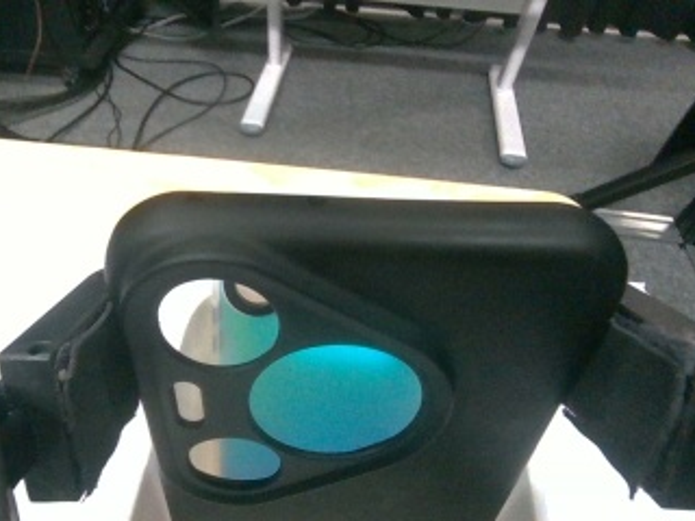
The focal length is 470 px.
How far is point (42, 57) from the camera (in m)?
1.35
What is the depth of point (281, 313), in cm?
7.2
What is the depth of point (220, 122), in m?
1.41
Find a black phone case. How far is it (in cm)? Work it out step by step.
Pixel: (359, 359)
Edge pixels: (133, 357), (587, 357)
Span in the image = 587 - 133 = 454 px
True span ~ 7.5 cm
Depth = focal length * true span / span in the image = 470 * 7.5 / 454 = 7.8 cm
